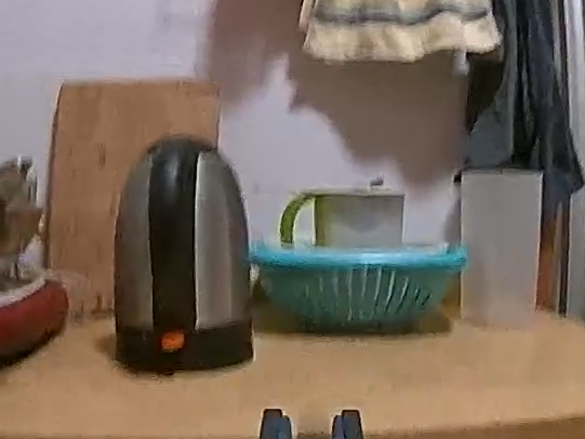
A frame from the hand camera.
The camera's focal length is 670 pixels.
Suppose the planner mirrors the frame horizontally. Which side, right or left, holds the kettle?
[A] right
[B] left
[A]
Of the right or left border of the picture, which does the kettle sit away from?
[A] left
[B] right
[B]
